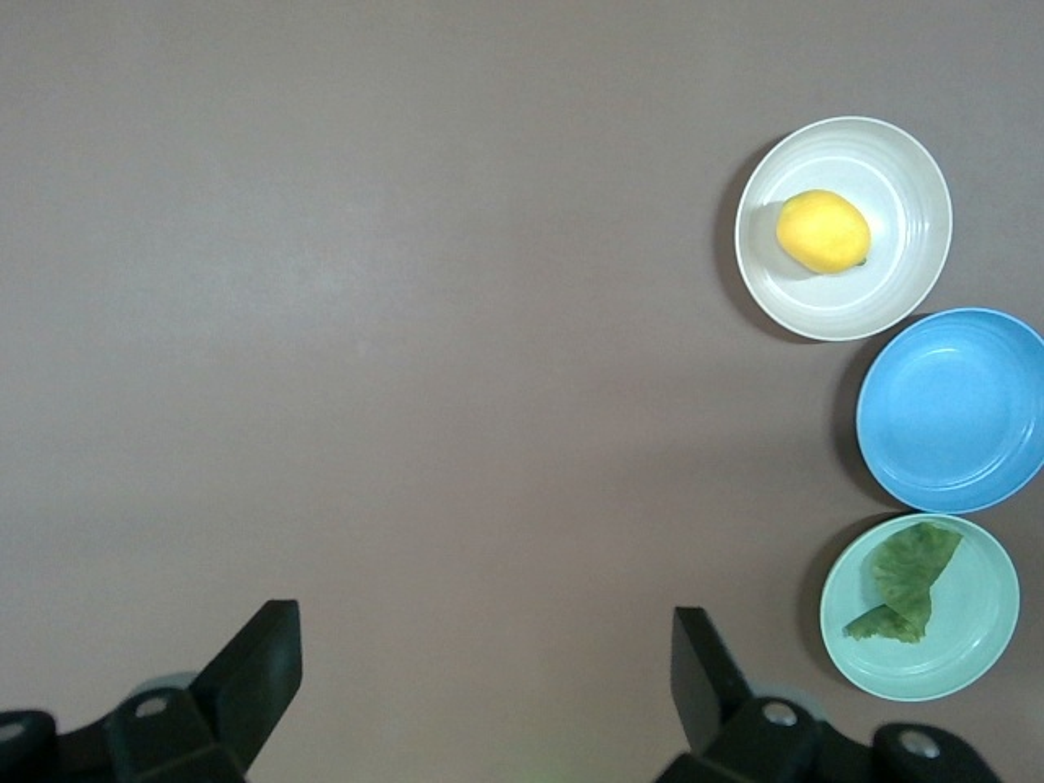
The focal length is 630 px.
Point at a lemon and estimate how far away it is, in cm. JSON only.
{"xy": [822, 230], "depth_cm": 52.7}
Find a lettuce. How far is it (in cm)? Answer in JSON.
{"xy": [902, 578], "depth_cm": 62.6}
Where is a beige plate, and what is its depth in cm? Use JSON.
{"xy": [889, 294], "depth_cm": 58.4}
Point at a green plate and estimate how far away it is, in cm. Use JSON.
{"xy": [963, 661], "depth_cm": 64.4}
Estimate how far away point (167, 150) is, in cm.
57.1
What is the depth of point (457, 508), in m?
0.623
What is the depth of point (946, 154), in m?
0.581
